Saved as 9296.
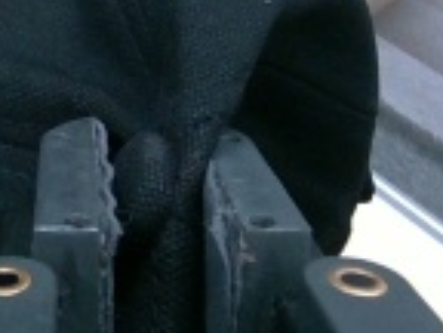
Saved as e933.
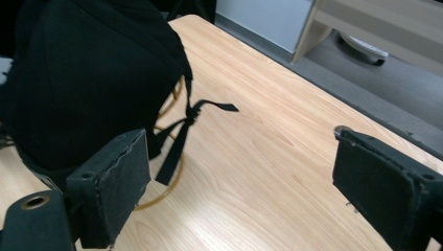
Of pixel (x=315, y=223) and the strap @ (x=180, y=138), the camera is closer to the strap @ (x=180, y=138).
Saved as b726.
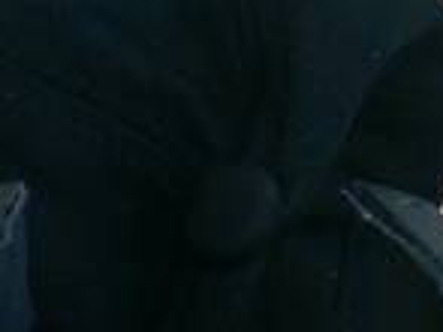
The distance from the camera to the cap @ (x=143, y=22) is 14.8 centimetres.
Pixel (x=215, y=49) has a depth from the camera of 14.8 centimetres.
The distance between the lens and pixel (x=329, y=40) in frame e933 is 184.7 centimetres.
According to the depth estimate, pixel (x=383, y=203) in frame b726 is 9.8 centimetres from the camera.
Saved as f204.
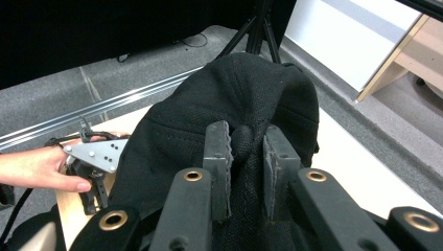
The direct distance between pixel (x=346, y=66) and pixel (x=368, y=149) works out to 53.4 centimetres.
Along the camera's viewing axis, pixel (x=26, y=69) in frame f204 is 116.3 centimetres out.
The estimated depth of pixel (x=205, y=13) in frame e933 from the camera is 149.3 centimetres.
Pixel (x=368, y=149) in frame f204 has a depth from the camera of 126.8 centimetres.
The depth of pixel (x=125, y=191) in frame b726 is 14.3 centimetres.
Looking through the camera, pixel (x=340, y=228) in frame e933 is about 33.3 centimetres away.
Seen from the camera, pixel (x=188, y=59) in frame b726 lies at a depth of 14.8 centimetres.
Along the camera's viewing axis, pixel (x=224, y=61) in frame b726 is 14.8 centimetres out.
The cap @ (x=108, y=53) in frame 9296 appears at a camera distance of 12.8 centimetres.
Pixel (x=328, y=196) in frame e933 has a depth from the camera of 36.3 centimetres.
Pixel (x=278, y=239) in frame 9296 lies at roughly 8.0 centimetres from the camera.
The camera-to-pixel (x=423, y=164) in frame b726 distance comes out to 17.7 centimetres.
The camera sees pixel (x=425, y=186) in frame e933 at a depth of 5.8 centimetres.
